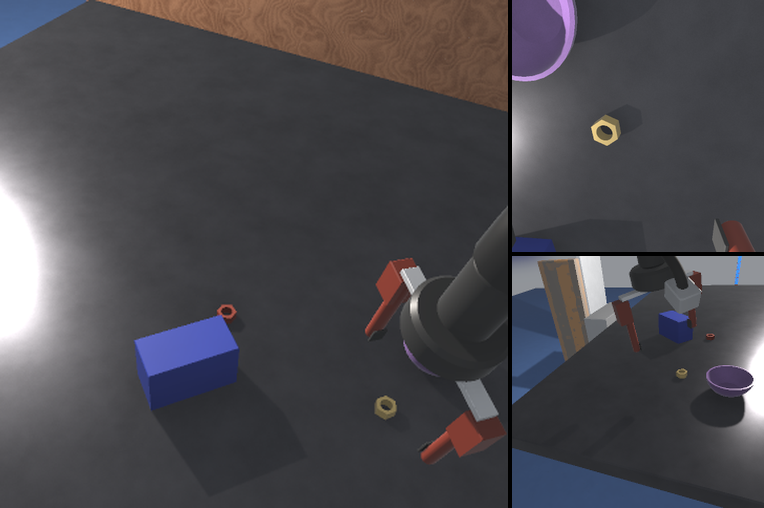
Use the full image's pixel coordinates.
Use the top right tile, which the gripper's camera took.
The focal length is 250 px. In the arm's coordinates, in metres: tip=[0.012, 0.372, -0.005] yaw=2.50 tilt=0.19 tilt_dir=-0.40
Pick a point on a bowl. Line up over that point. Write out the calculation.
Bowl: at (522, 35)
Where the gripper would land: (640, 151)
Offset right in the picture ≈ -0.081 m
Offset up in the picture ≈ 0.089 m
Picture right, in the arm's axes = (cos(yaw), sin(yaw)) = (cos(2.50), sin(2.50)) = (-0.801, 0.598)
Picture up, in the arm's axes = (-sin(yaw), cos(yaw)) = (-0.598, -0.801)
Move = offset right × picture right + offset up × picture up = -0.081 × (-0.801, 0.598) + 0.089 × (-0.598, -0.801) = (0.012, -0.120) m
Target = tip + move = (0.012, 0.372) + (0.012, -0.120) = (0.024, 0.252) m
Distance to move = √(0.012² + (-0.120)²) = 0.121 m
Already lined up (within 0.02 m)? 0.121 ≥ 0.02, so no
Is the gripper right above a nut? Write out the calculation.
Nut: at (602, 135)
Where the gripper would land: (640, 151)
Offset right in the picture ≈ -0.029 m
Offset up in the picture ≈ 0.014 m
Picture right, in the arm's axes = (cos(yaw), sin(yaw)) = (cos(2.50), sin(2.50)) = (-0.801, 0.598)
Picture up, in the arm's axes = (-sin(yaw), cos(yaw)) = (-0.598, -0.801)
Move = offset right × picture right + offset up × picture up = -0.029 × (-0.801, 0.598) + 0.014 × (-0.598, -0.801) = (0.015, -0.029) m
Target = tip + move = (0.012, 0.372) + (0.015, -0.029) = (0.027, 0.343) m
Distance to move = √(0.015² + (-0.029)²) = 0.033 m
Lined up (within 0.02 m)? 0.033 ≥ 0.02, so no
